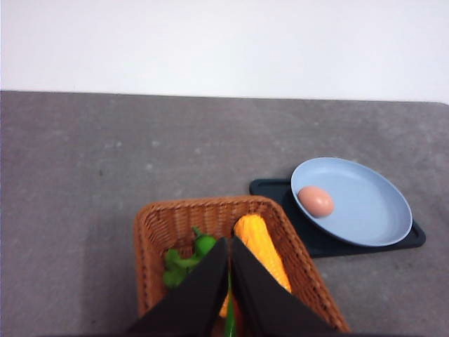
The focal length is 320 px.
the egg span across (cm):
5.9
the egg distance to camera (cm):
51.2
